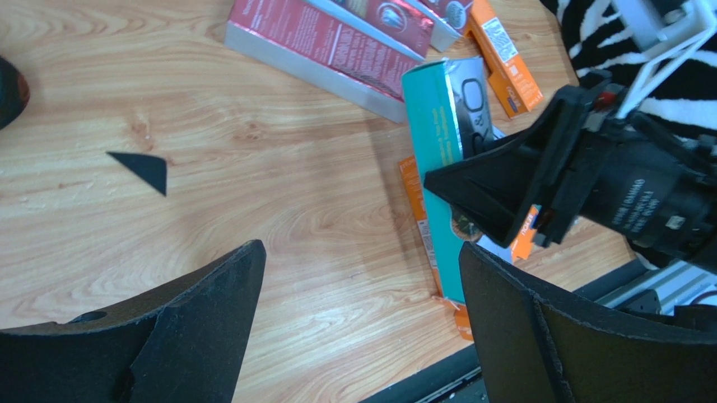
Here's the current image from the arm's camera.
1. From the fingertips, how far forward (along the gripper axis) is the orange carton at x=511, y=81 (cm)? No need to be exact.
33 centimeters.
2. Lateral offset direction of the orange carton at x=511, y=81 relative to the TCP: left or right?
Right.
